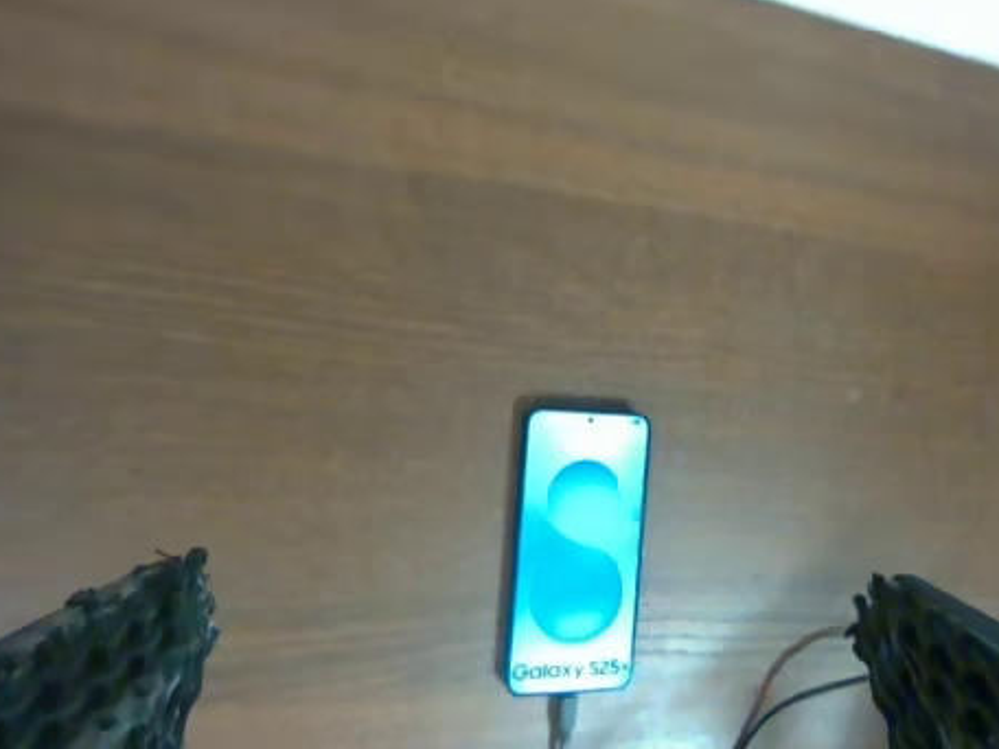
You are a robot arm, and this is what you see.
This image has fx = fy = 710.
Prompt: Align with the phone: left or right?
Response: Right

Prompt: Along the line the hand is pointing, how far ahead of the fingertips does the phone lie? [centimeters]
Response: 22.4 cm

